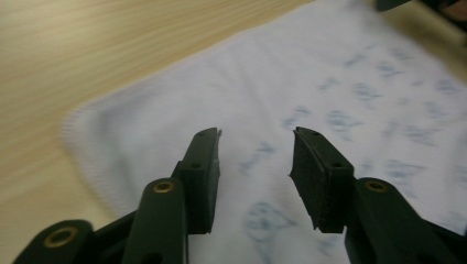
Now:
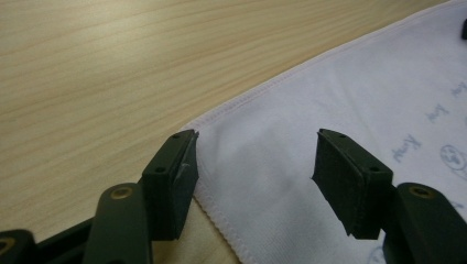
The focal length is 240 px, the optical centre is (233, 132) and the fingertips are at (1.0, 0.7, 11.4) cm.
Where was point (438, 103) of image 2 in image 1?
[331, 76]
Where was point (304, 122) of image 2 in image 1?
[197, 103]
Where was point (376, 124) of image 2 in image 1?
[271, 98]
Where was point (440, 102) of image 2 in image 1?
[332, 75]
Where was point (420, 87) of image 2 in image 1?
[317, 61]
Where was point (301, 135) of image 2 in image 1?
[194, 116]
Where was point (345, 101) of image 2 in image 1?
[240, 81]
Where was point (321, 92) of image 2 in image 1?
[214, 75]
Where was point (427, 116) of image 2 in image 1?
[319, 87]
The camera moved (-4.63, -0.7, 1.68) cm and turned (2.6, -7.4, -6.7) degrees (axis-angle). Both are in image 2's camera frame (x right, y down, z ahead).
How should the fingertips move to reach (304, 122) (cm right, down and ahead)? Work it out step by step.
Match in image 1: (197, 103)
Lens distortion: small
With the camera's turn undone = (197, 103) rotated by (-2.6, 7.4, 6.7) degrees = (231, 112)
Shift in x = 231 - 304 = -73 px
Pixels from centre = 231 - 233 = -2 px
Depth = (focal length × move right - pixels from centre × move ahead) / shift = (240 × (-4.63) - (-2) × 1.68) / (-73) = (-1111.2 - (-3.36)) / (-73) = -1107.84 / (-73) = 15.2 cm
Right of the camera = (x - centre x) × depth / focal length = (304 - 233) × 15.2 / 240 = 4.5 cm
Down from the camera = (y - centre y) × depth / focal length = (122 - 132) × 15.2 / 240 = -0.6 cm
Offset = (right, down, depth) - fingertips = (4.5, -0.6, 15.2) - (1.0, 0.7, 11.4) = (3.5, -1.3, 3.8) cm
Between the fingers? no
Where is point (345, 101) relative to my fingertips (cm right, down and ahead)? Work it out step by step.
Match in image 1: (240, 81)
Lens distortion: small
With the camera's turn undone = (240, 81) rotated by (-2.6, 7.4, 6.7) degrees = (276, 95)
Shift in x = 276 - 345 = -69 px
Pixels from centre = 276 - 233 = 43 px
Depth = (focal length × move right - pixels from centre × move ahead) / shift = (240 × (-4.63) - 43 × 1.68) / (-69) = (-1111.2 - 72.24) / (-69) = -1183.44 / (-69) = 17.2 cm
Right of the camera = (x - centre x) × depth / focal length = (345 - 233) × 17.2 / 240 = 8.0 cm
Down from the camera = (y - centre y) × depth / focal length = (101 - 132) × 17.2 / 240 = -2.2 cm
Offset = (right, down, depth) - fingertips = (8.0, -2.2, 17.2) - (1.0, 0.7, 11.4) = (7.0, -2.9, 5.8) cm
Between the fingers? no
